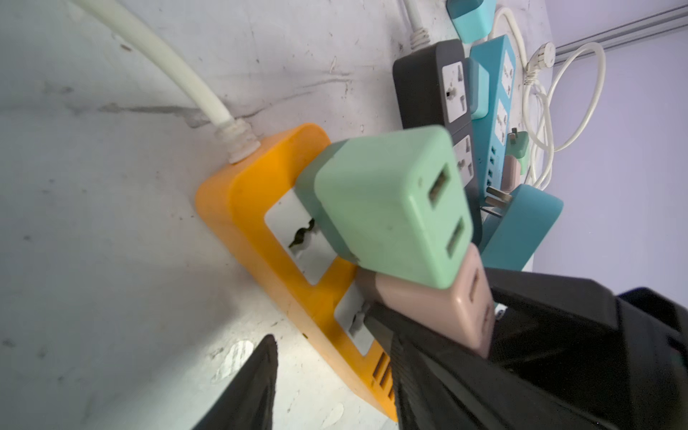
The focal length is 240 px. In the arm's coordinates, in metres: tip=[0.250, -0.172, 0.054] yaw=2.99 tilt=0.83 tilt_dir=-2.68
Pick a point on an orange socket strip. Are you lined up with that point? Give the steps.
Orange socket strip: at (235, 197)
Going straight down, the gripper lands at: (326, 344)
Offset right in the picture ≈ -0.037 m
Offset up in the picture ≈ 0.055 m
Picture right, in the arm's axes = (cos(yaw), sin(yaw)) = (cos(2.99), sin(2.99)) = (-0.989, 0.151)
Picture up, in the arm's axes = (-sin(yaw), cos(yaw)) = (-0.151, -0.989)
Move = offset right × picture right + offset up × picture up = -0.037 × (-0.989, 0.151) + 0.055 × (-0.151, -0.989) = (0.028, -0.060) m
Goal = tip + move = (0.250, -0.172) + (0.028, -0.060) = (0.278, -0.232) m
Distance to move = √(0.028² + (-0.060)²) = 0.066 m
Lined up (within 0.02 m)? 0.066 ≥ 0.02, so no
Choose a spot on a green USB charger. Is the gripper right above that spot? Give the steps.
Green USB charger: at (388, 187)
Going straight down, the gripper lands at: (326, 344)
Offset right in the picture ≈ -0.017 m (measured in the arm's xy plane; from this camera angle, the point appears right of the landing spot)
Offset up in the picture ≈ 0.057 m
Picture right, in the arm's axes = (cos(yaw), sin(yaw)) = (cos(2.99), sin(2.99)) = (-0.989, 0.151)
Picture up, in the arm's axes = (-sin(yaw), cos(yaw)) = (-0.151, -0.989)
Move = offset right × picture right + offset up × picture up = -0.017 × (-0.989, 0.151) + 0.057 × (-0.151, -0.989) = (0.008, -0.059) m
Goal = tip + move = (0.250, -0.172) + (0.008, -0.059) = (0.258, -0.231) m
Distance to move = √(0.008² + (-0.059)²) = 0.060 m
Lined up (within 0.02 m)? 0.060 ≥ 0.02, so no
